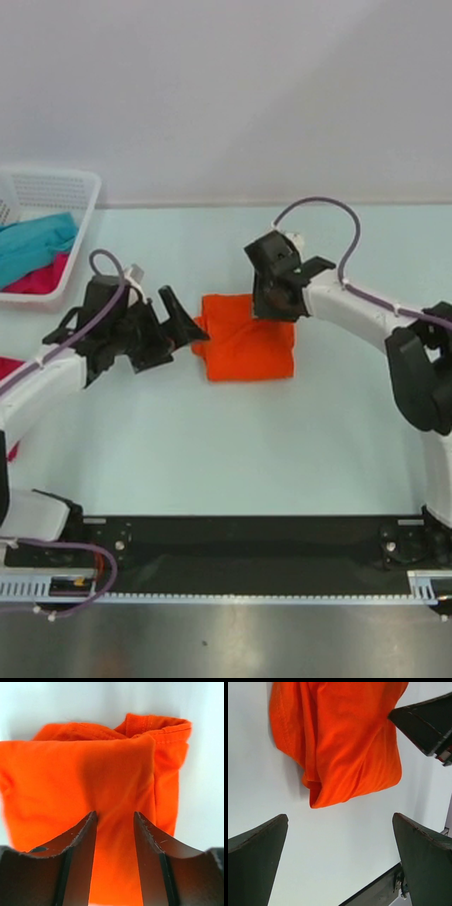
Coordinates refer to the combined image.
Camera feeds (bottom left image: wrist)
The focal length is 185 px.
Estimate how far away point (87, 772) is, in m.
0.158
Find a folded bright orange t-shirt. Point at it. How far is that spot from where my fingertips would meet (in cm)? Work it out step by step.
Where the fingertips would meet: at (115, 810), depth ≈ 14.9 cm
Folded bright orange t-shirt: at (67, 775), depth ≈ 16.2 cm
Forward = object depth − fingertip depth = 16.2 − 14.9 = 1.3 cm
Right of the fingertips ≈ -4.2 cm
Down from the fingertips ≈ -3.0 cm
Total distance = √(forward² + right² + down²) = √(1.3² + (-4.2)² + (-3.0)²) = 5.3 cm
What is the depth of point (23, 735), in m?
0.213
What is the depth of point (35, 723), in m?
0.207
